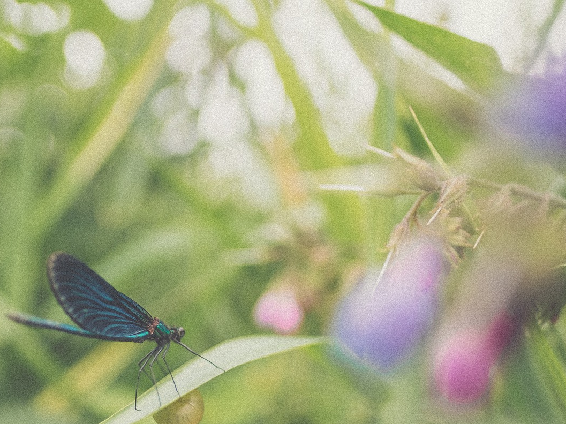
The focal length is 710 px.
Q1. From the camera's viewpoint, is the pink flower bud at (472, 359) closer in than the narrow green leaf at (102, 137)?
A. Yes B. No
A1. A.

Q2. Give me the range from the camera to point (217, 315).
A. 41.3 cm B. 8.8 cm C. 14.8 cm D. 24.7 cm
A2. D.

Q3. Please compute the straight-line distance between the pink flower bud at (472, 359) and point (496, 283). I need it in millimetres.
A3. 17 mm

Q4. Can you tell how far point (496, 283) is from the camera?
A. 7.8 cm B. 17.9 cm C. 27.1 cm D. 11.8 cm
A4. D.

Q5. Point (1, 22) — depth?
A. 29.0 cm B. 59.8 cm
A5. A.

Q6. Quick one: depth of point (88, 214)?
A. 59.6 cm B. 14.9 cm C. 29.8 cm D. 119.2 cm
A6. C.

